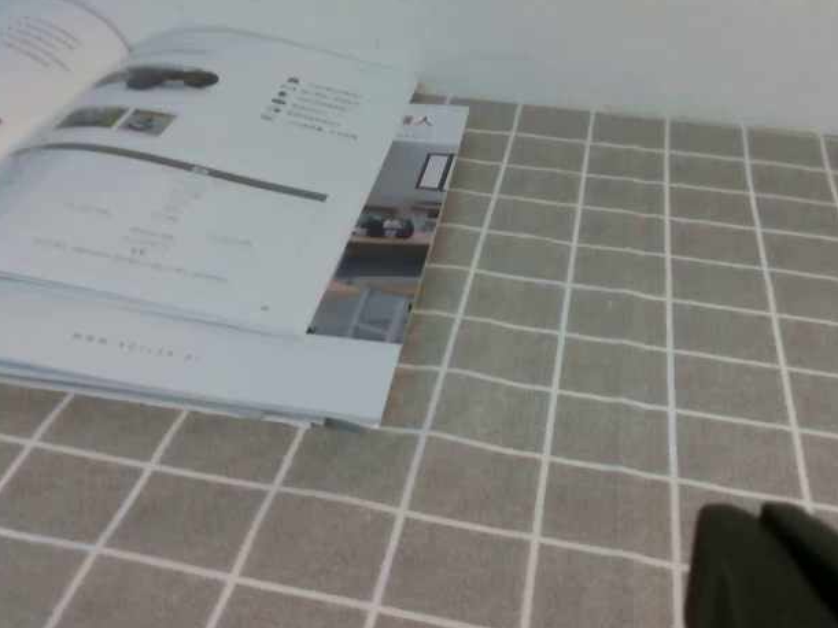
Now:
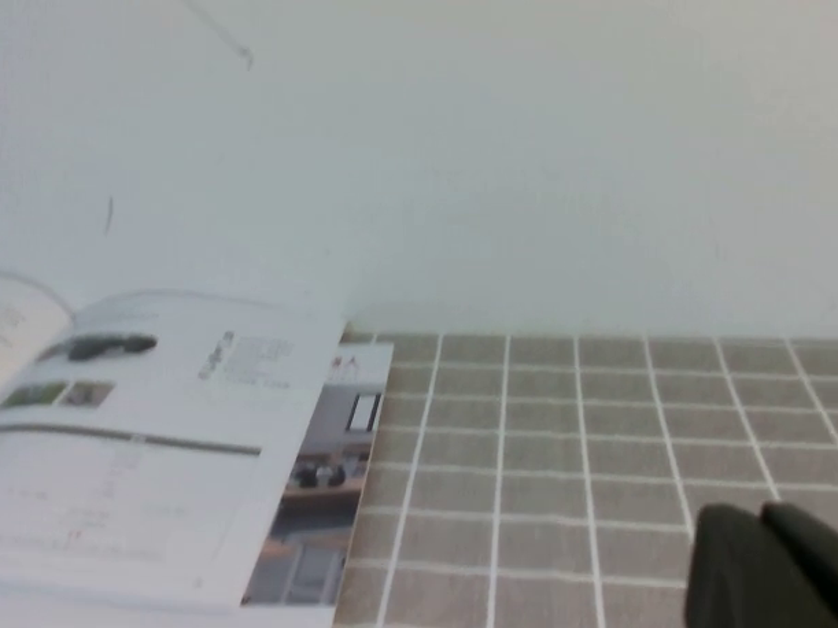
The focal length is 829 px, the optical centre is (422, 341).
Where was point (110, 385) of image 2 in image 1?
[171, 116]
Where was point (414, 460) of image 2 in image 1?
[485, 223]
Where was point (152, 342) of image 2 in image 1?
[213, 78]
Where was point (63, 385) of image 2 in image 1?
[122, 111]
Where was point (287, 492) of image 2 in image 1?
[353, 239]
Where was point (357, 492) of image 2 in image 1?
[425, 247]
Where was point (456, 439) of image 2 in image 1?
[530, 208]
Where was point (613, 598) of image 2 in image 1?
[685, 369]
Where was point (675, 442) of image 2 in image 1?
[766, 232]
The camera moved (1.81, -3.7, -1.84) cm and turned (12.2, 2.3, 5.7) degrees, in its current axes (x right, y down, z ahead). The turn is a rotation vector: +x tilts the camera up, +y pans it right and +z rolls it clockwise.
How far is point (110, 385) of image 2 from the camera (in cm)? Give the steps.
Match in image 1: (171, 116)
Lens distortion: small
With the camera's turn undone = (171, 116) rotated by (-12.2, -2.3, -5.7) degrees = (130, 323)
Parallax in y = 323 - 385 = -62 px
Pixels from centre = 323 - 341 = -18 px
Depth = (focal length * move down - pixels from centre * move ahead) / parallax = (829 * (-3.7) - (-18) * (-1.84)) / (-62) = (-3067.3 - 33.12) / (-62) = -3100.42 / (-62) = 50.0 cm
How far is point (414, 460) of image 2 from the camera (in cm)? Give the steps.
Match in image 1: (485, 223)
Lens distortion: small
With the camera's turn undone = (485, 223) rotated by (-12.2, -2.3, -5.7) degrees = (448, 396)
Parallax in y = 396 - 460 = -64 px
Pixels from centre = 396 - 341 = 55 px
Depth = (focal length * move down - pixels from centre * move ahead) / parallax = (829 * (-3.7) - 55 * (-1.84)) / (-64) = (-3067.3 - (-101.2)) / (-64) = -2966.1 / (-64) = 46.3 cm
